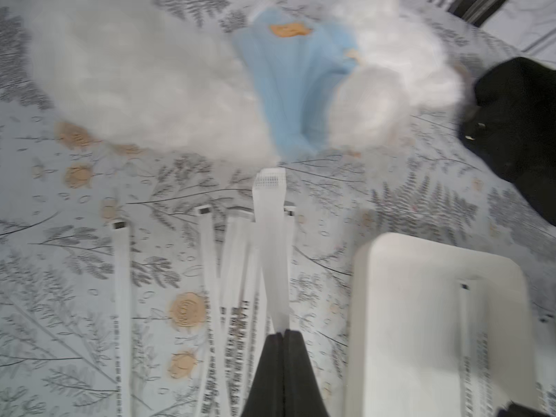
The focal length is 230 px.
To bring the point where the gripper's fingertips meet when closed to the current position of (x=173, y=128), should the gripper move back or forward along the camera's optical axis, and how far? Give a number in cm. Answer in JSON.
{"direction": "forward", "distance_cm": 3.5}

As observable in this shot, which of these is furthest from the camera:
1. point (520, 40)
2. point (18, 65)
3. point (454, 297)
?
point (520, 40)

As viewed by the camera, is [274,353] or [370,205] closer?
[274,353]

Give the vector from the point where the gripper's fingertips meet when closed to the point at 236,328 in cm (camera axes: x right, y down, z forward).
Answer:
(-3.7, 4.6, 10.7)

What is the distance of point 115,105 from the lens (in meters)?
0.106

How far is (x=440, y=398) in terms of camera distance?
23.1cm

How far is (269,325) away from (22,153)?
0.810ft

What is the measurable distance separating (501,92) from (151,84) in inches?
14.97

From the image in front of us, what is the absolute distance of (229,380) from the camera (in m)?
0.193

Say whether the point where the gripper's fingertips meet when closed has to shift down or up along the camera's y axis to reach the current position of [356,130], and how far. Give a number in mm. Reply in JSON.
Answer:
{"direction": "up", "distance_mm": 95}

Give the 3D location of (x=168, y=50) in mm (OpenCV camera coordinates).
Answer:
(-52, -71, 114)

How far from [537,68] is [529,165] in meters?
0.106

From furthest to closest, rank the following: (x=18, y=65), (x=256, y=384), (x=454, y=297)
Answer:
(x=454, y=297)
(x=18, y=65)
(x=256, y=384)

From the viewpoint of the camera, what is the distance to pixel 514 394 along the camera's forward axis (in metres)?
0.229

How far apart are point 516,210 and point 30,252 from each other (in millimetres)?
537

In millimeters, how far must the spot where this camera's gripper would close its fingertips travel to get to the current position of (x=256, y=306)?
121

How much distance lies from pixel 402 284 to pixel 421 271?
0.094 feet

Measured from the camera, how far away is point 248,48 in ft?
0.566

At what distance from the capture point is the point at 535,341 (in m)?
0.277

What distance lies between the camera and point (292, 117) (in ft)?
0.555

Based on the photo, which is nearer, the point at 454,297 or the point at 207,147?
the point at 207,147

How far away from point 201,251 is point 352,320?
156 mm

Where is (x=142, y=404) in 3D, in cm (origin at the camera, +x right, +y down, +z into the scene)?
(-10.4, 14.0, 18.0)

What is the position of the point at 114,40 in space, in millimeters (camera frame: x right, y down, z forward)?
(-66, -64, 96)

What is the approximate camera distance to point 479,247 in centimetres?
29.0

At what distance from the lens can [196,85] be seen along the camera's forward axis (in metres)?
0.129

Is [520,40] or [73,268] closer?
[73,268]
